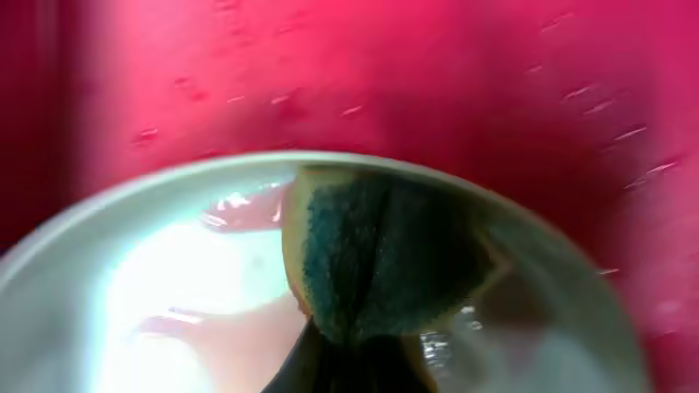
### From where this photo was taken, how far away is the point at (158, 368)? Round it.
It's roughly 10 cm from the lens.

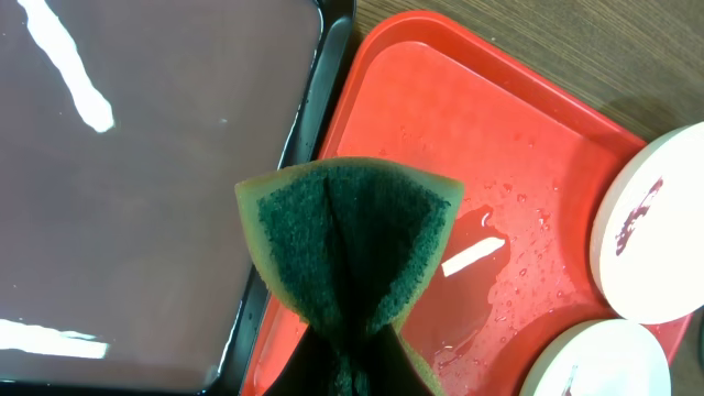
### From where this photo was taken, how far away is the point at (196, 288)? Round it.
It's roughly 21 cm from the lens.

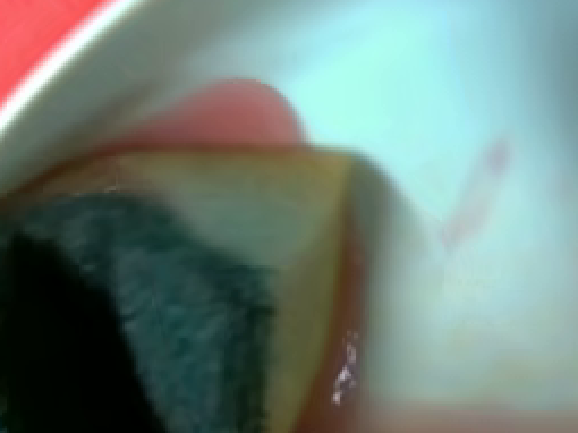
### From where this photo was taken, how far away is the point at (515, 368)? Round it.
It's roughly 9 cm from the lens.

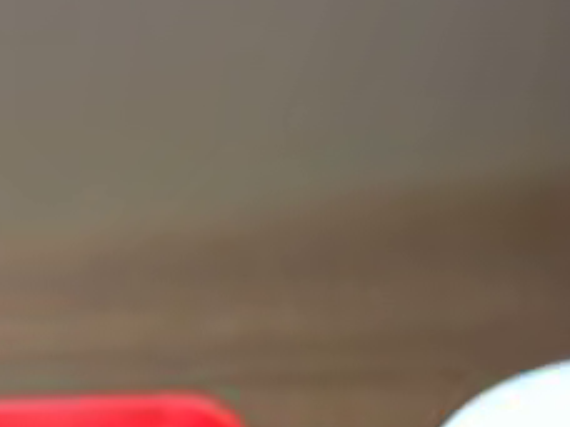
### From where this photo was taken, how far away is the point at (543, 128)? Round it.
It's roughly 62 cm from the lens.

